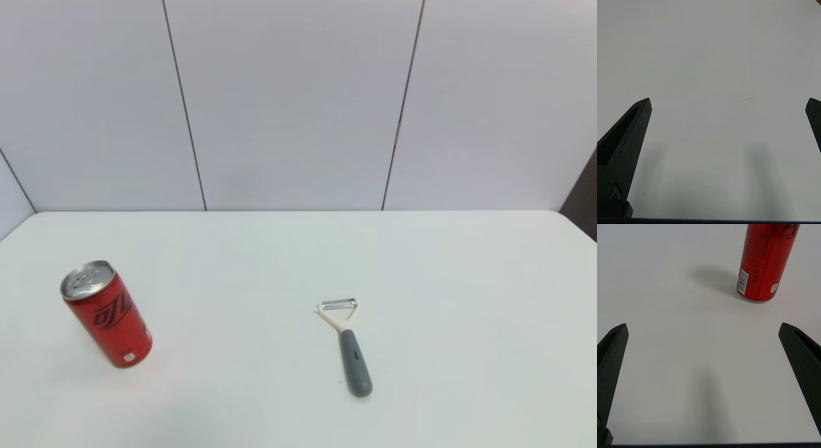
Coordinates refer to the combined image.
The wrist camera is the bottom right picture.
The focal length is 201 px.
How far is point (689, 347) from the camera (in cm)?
22.8
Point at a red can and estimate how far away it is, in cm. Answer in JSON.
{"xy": [764, 261], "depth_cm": 24.0}
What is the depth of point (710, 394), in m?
0.187
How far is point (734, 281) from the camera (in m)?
0.328
